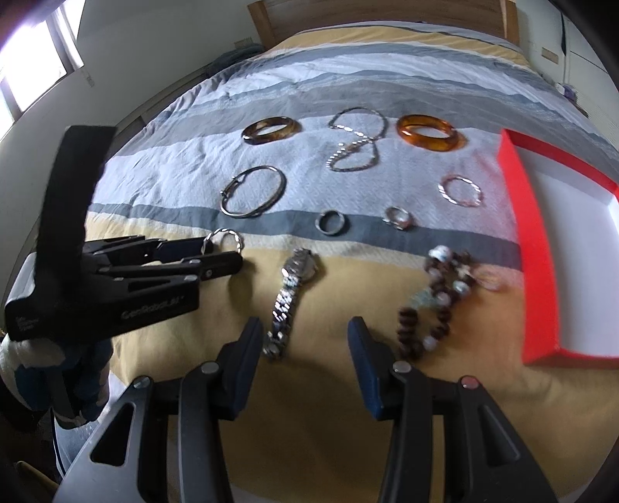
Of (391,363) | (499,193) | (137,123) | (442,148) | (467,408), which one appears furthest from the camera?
(137,123)

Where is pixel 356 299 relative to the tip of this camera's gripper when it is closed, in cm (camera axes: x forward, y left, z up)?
(0.7, -2.8, 1.4)

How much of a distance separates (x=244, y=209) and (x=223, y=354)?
0.508ft

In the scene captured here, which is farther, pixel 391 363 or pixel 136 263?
pixel 136 263

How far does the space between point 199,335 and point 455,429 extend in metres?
0.16

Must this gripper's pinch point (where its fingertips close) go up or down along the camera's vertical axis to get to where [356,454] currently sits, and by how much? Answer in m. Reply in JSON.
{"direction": "down", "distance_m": 0.063}

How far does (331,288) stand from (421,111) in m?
0.28

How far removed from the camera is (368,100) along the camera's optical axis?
0.941 ft

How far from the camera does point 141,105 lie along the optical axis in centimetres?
99.5

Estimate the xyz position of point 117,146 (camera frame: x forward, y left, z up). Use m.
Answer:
(0.958, 1.131, 0.682)

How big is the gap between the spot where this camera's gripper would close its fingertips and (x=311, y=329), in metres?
0.006

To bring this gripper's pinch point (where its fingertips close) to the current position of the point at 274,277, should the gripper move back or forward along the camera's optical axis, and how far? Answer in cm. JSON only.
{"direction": "forward", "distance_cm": 3.1}

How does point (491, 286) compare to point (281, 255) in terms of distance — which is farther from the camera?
point (281, 255)

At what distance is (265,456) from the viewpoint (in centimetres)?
9.8

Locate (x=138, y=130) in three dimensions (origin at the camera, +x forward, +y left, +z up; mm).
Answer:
(1058, 1062, 824)

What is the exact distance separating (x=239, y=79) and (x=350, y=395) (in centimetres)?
101.4

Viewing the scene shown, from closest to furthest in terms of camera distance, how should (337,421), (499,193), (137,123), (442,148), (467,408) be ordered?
(467,408) → (337,421) → (499,193) → (442,148) → (137,123)

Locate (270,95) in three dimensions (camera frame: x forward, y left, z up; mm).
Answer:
(426, 79, 362)

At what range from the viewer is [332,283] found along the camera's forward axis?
5.75 inches

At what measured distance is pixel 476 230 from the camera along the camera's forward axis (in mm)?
141

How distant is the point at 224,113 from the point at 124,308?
0.50 meters

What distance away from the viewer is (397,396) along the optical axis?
60 millimetres

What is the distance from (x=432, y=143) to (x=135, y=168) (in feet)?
1.83

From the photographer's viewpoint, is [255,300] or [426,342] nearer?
[426,342]

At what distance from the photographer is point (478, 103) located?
248mm

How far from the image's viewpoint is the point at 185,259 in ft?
0.48

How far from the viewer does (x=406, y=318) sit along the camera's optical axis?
115mm
